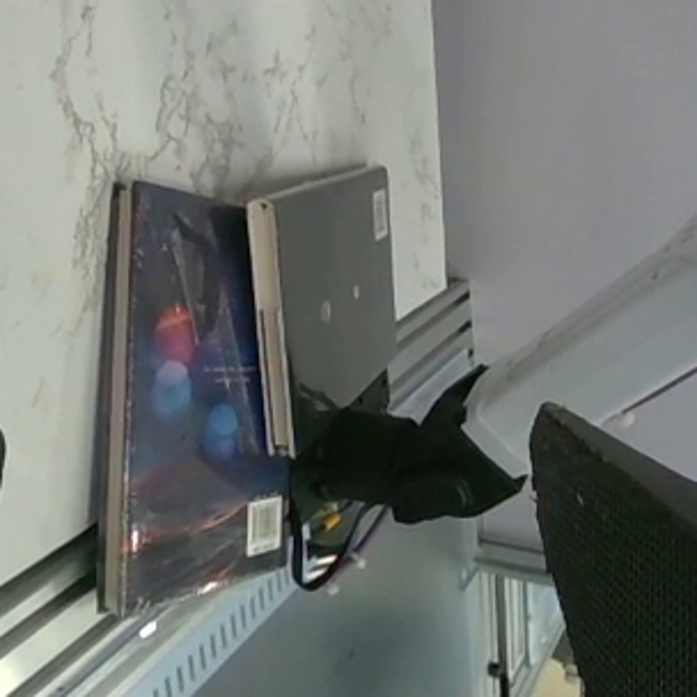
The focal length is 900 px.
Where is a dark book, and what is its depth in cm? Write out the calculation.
Pixel: (193, 521)
Opposite edges: (194, 196), (194, 594)
Span in pixels = 594 - 196 = 398 px
Physical span ≈ 21.4 cm
Depth = focal length × physical span / span in pixels = 900 × 21.4 / 398 = 48.4 cm
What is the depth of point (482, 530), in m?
0.958
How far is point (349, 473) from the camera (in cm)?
58.3
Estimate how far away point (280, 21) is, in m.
0.581
